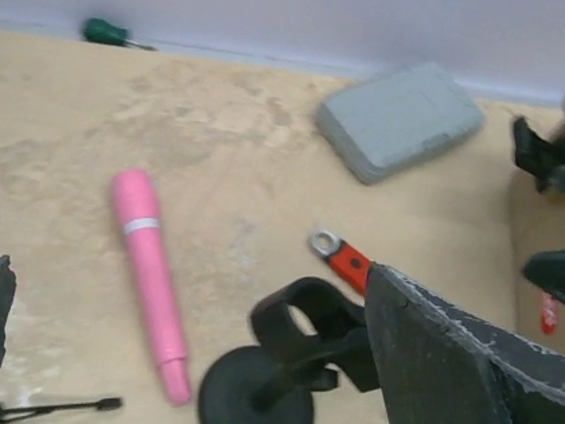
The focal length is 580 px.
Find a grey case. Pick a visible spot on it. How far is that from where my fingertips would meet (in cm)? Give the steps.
Where the fingertips would meet: at (190, 272), depth ~ 14.8 cm
Grey case: at (400, 117), depth ~ 70.5 cm
Ahead = object depth - fingertip depth = 70.5 - 14.8 = 55.7 cm
Right of the fingertips ~ 22.6 cm
Down from the fingertips ~ -9.7 cm
Total distance = sqrt(ahead**2 + right**2 + down**2) = sqrt(55.7**2 + 22.6**2 + (-9.7)**2) = 60.9 cm
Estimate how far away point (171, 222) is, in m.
0.622
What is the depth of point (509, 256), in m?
0.679
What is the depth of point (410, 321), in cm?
11.2
